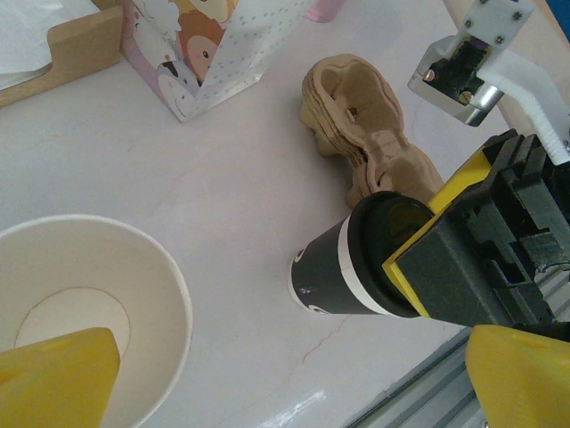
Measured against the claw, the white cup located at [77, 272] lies left.
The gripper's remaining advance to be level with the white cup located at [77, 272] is 9.1cm.
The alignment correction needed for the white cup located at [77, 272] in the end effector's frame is 11.8cm left and 4.2cm down.
